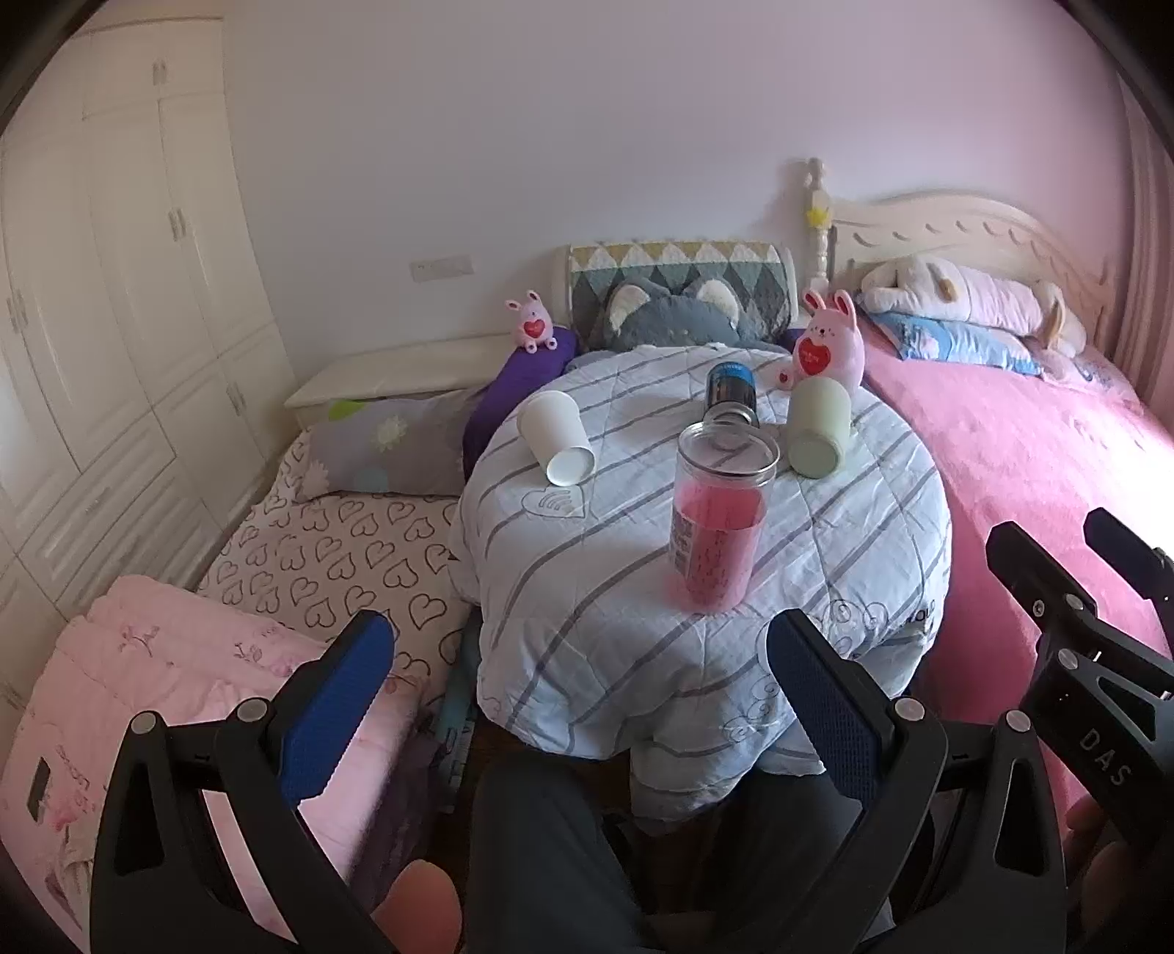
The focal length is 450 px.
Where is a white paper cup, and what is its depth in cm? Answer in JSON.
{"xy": [556, 435], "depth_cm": 45.7}
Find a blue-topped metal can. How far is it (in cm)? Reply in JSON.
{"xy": [731, 392], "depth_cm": 47.7}
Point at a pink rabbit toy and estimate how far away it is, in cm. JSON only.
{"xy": [826, 352], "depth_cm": 53.1}
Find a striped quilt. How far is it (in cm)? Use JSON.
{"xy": [844, 543], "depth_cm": 35.4}
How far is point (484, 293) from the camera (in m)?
1.525
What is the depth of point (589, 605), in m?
0.359
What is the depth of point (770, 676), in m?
0.311
